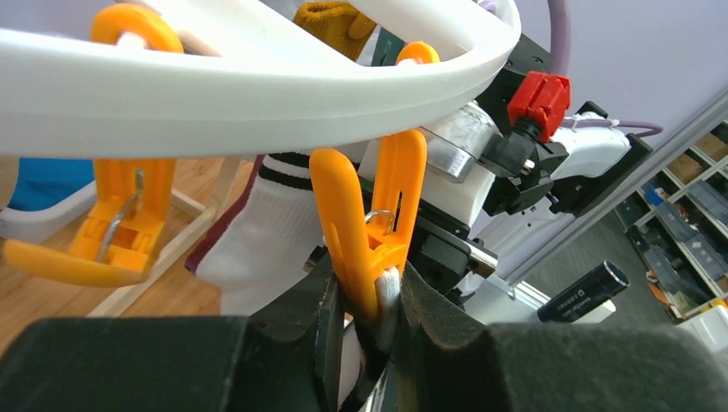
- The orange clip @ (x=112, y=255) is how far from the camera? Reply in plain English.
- Approximately 9.2 cm.
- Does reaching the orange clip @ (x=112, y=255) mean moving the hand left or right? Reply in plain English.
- Left.
